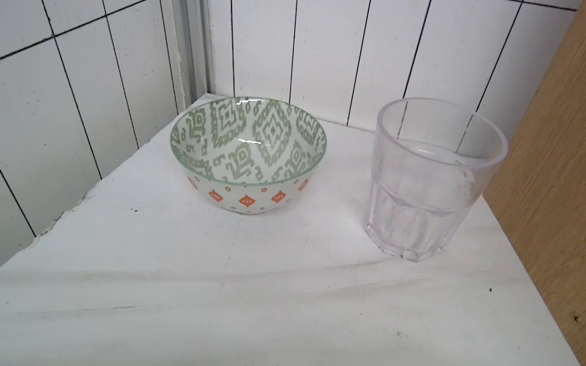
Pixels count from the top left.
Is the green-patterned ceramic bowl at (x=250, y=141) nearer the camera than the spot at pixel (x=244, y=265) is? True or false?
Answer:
false
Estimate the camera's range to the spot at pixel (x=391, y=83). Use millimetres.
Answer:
The depth is 407 mm.
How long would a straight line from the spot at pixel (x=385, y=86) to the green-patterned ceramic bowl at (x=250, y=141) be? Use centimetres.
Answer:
Best guess: 17.6 cm.
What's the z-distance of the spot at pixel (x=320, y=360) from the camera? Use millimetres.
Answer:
I'd say 200 mm.
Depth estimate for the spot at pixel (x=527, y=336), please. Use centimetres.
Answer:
Close to 22.6 cm.
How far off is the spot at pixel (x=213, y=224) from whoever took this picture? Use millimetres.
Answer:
The camera is 277 mm from the spot at pixel (x=213, y=224).
